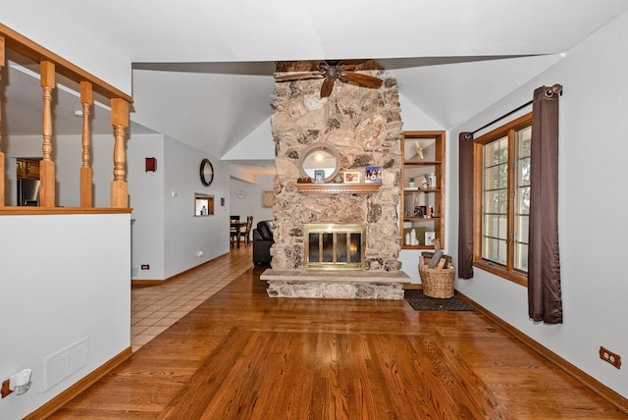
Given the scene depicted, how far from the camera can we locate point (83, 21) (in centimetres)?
196

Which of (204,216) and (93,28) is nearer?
(93,28)

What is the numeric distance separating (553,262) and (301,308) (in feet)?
8.37

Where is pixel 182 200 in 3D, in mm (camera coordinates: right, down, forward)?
(-2358, -167, 5293)

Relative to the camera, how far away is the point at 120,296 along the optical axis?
2.35 meters

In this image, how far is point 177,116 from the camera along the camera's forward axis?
14.8 feet

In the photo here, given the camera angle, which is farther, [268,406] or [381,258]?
[381,258]

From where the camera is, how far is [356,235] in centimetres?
425

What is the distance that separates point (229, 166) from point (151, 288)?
3.83 meters

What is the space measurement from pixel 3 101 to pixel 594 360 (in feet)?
18.9

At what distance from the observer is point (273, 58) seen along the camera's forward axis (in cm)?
243

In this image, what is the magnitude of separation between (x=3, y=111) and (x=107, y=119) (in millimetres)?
1029

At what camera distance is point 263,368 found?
2.28 m

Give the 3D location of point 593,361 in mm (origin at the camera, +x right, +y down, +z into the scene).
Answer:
(1925, 1046, 2043)

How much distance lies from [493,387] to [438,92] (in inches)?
131

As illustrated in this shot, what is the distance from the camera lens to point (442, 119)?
434cm

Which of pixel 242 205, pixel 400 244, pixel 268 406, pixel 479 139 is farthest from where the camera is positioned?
pixel 242 205

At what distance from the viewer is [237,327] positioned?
3.07m

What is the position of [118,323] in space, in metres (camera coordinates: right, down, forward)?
(-1.55, 0.90, 2.35)

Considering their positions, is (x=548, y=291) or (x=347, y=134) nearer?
(x=548, y=291)

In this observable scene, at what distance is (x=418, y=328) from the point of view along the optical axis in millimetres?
3062

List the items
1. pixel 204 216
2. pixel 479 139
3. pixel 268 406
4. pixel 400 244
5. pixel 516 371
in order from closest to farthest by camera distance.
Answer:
pixel 268 406 → pixel 516 371 → pixel 479 139 → pixel 400 244 → pixel 204 216

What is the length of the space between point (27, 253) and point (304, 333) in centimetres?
219
